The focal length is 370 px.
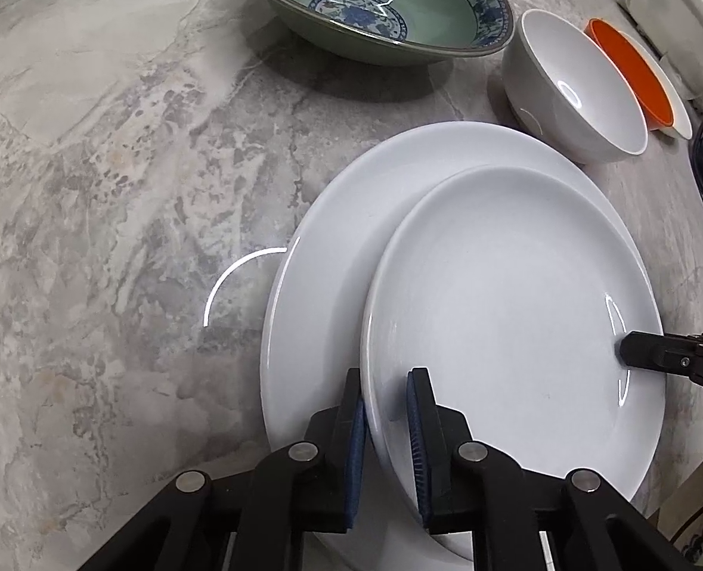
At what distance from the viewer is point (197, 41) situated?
150 millimetres

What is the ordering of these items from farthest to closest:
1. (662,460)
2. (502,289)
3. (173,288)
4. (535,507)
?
(662,460) → (502,289) → (173,288) → (535,507)

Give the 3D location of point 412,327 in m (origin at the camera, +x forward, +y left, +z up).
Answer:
(0.134, -0.022, -0.015)

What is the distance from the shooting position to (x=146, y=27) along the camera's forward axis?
0.472 ft

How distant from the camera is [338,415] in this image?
9.7 centimetres

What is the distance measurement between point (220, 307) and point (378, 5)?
193mm

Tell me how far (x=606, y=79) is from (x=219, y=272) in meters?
0.27

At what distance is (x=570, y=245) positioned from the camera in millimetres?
164

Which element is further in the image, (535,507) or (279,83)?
(279,83)

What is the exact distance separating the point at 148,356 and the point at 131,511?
64mm

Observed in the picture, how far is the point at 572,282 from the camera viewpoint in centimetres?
16.4

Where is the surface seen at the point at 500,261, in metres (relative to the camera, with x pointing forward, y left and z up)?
(0.153, -0.065, 0.011)

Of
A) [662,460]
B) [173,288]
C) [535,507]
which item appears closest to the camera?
[535,507]

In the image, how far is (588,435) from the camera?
0.15 metres

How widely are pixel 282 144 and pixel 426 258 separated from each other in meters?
0.08

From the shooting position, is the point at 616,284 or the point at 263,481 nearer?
the point at 263,481

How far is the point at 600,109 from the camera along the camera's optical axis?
192 mm

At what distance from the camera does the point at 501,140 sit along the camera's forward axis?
0.15 metres

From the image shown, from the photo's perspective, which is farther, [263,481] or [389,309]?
[389,309]

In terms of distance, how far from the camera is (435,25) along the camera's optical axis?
175 mm

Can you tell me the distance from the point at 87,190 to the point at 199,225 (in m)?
0.06

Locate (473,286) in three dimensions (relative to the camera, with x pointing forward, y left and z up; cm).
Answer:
(14.8, -5.1, 0.0)

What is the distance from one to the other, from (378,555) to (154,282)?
0.13 meters
